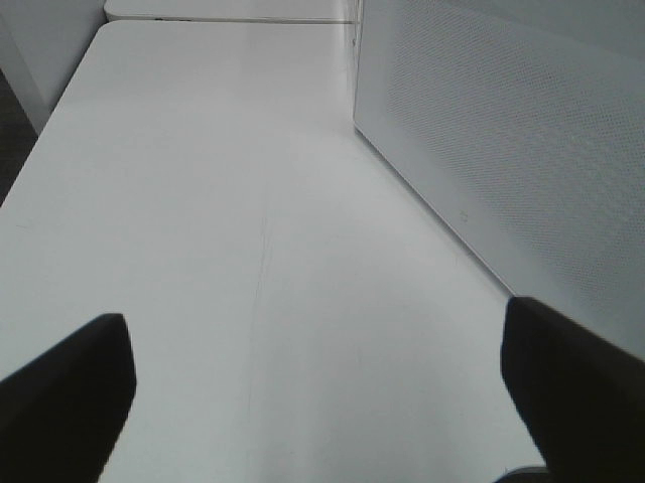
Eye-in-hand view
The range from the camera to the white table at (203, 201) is 19 inches.
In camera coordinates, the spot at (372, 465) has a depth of 13 inches.
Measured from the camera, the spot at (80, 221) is 18 inches away.
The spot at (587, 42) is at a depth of 11 inches.
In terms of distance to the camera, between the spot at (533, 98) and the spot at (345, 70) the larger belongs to the spot at (345, 70).
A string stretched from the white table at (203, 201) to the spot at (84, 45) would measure 13 inches.
